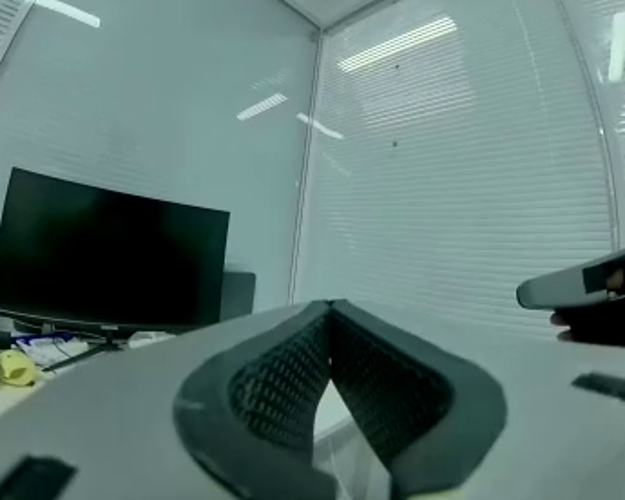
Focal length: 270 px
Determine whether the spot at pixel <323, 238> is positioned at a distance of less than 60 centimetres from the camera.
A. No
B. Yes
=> A
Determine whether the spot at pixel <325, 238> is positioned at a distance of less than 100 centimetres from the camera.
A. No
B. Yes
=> A
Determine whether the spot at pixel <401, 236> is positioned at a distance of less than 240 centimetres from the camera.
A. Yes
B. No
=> A
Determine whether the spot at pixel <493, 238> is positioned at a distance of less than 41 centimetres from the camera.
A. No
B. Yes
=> A
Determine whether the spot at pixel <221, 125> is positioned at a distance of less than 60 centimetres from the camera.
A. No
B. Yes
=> A
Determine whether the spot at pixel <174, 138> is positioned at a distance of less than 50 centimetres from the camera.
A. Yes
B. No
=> B
